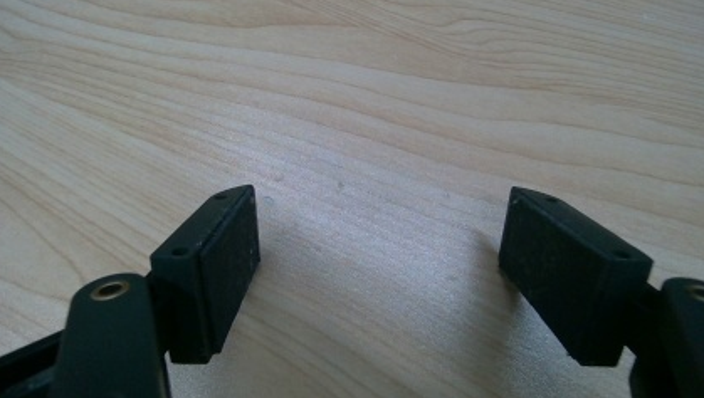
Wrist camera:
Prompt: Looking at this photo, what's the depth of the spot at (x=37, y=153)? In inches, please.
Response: 4.8 inches

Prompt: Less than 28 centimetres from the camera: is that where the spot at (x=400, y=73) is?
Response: yes

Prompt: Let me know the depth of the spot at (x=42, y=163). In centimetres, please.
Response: 12.0 centimetres

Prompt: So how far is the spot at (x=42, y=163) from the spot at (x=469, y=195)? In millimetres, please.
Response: 140 millimetres

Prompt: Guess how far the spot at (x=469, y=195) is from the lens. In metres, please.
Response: 0.114 metres

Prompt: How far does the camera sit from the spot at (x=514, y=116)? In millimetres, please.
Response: 129 millimetres

